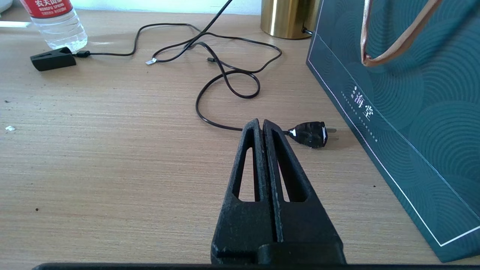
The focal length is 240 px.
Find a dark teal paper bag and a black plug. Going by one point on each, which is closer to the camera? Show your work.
Dark teal paper bag: at (413, 112), depth ≈ 22.3 cm
Black plug: at (311, 133), depth ≈ 28.9 cm
Depths: 22.3 < 28.9
Answer: dark teal paper bag
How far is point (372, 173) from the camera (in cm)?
27.9
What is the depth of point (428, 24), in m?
0.193
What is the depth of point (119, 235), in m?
0.224
